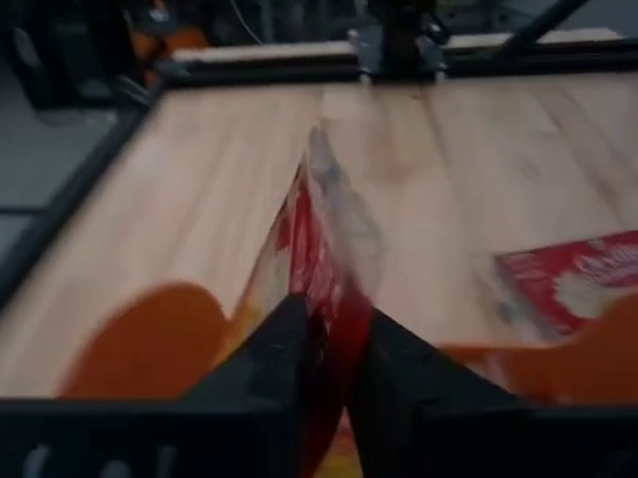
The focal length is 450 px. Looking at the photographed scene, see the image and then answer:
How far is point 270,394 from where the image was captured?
60 mm

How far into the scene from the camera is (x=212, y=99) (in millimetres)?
660

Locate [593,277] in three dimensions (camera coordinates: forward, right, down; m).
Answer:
(0.342, 0.202, 0.029)

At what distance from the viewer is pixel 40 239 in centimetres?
40.6

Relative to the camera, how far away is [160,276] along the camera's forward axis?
1.241 ft

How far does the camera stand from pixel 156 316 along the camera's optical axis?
0.206 meters

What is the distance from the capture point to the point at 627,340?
0.699 feet

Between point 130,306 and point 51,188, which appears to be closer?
point 130,306

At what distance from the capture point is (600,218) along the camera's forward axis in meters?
0.411

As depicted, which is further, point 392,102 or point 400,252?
point 392,102

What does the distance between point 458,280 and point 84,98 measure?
3.148 metres

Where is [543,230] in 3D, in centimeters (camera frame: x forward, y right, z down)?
(40.2, 19.5, -0.7)

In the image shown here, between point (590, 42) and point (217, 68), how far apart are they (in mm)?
570

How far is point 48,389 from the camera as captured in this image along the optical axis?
295 mm

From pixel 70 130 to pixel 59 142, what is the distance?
0.480 ft

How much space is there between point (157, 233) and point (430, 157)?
0.304 meters

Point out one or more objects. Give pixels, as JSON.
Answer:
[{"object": "red popcorn bag", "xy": [313, 256]}]

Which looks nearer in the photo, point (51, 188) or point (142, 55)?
point (51, 188)
